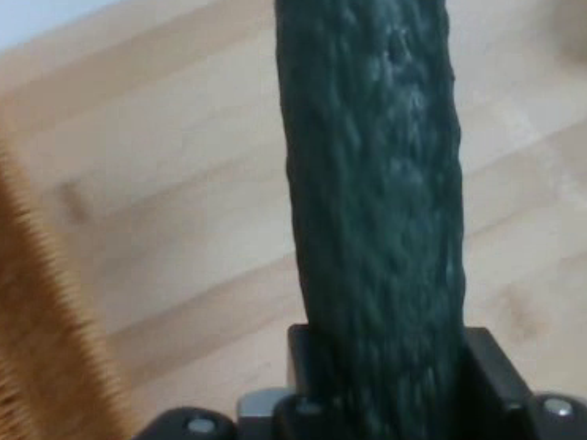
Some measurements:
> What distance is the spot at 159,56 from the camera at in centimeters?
41.8
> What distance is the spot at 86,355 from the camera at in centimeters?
31.0
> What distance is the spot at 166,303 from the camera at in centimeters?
38.9
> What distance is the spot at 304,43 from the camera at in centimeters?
15.7
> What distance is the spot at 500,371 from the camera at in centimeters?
15.6
